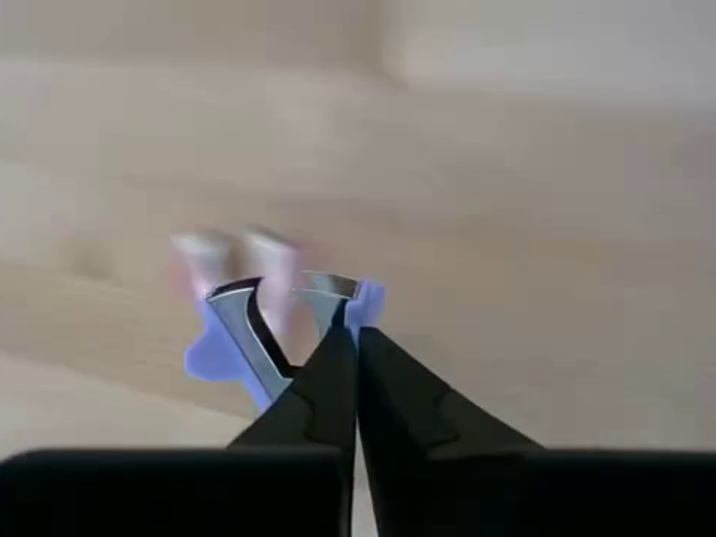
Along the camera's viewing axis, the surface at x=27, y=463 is 0.032m out.
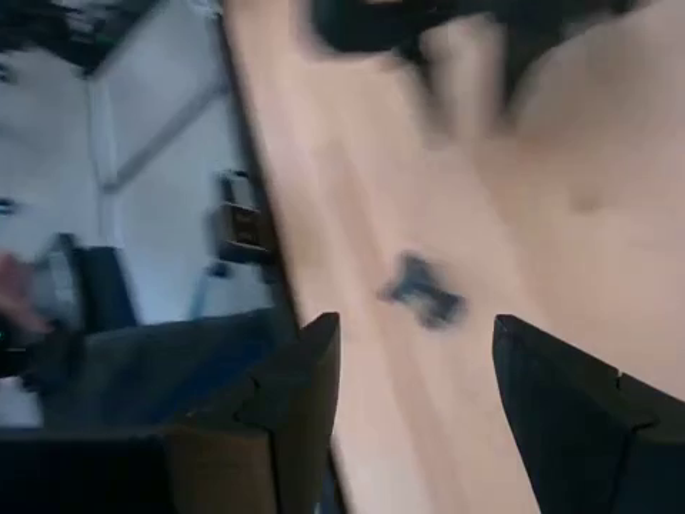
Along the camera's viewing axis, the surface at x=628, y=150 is 0.267m out.
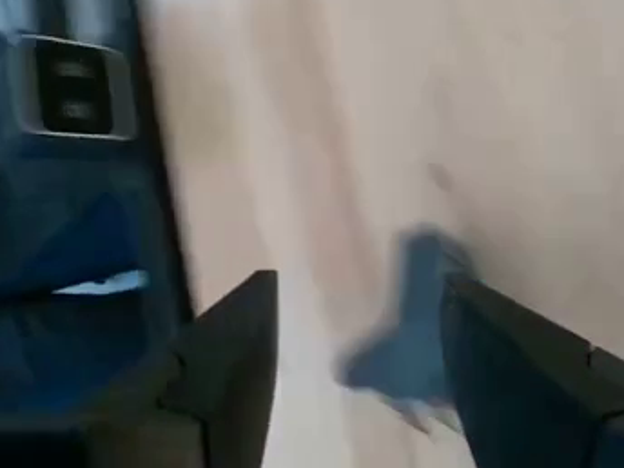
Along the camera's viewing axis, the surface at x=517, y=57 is 0.167m out.
